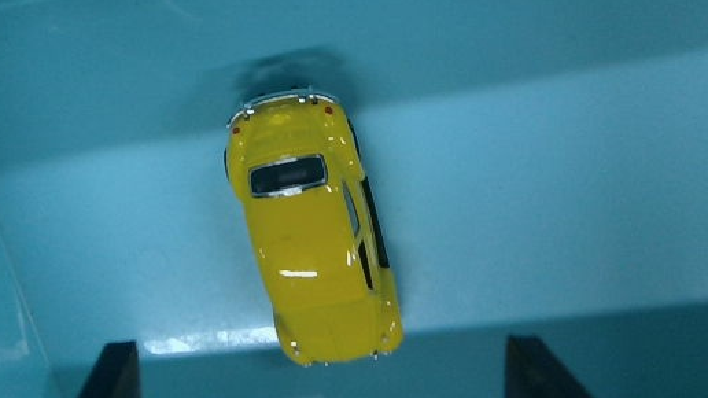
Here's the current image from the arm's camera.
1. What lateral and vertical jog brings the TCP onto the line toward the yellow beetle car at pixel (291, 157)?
Centering the claw on the yellow beetle car means moving it 0.6 cm left and 4.4 cm up.
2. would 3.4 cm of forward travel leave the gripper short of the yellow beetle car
Yes
